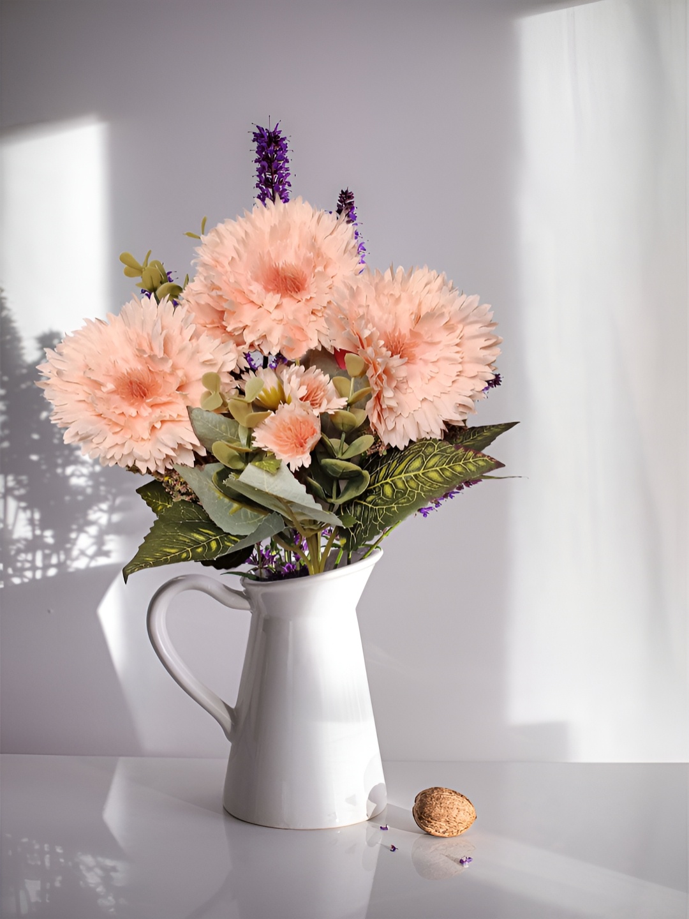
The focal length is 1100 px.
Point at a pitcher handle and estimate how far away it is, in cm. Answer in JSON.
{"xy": [172, 653], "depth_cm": 80.4}
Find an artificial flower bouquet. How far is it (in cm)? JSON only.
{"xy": [281, 390], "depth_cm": 68.0}
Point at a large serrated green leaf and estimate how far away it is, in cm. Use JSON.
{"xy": [192, 538], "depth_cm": 72.0}
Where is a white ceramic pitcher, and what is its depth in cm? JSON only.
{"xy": [291, 699], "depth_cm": 75.3}
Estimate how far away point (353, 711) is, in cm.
76.5
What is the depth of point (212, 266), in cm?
69.3
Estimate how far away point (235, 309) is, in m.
0.680
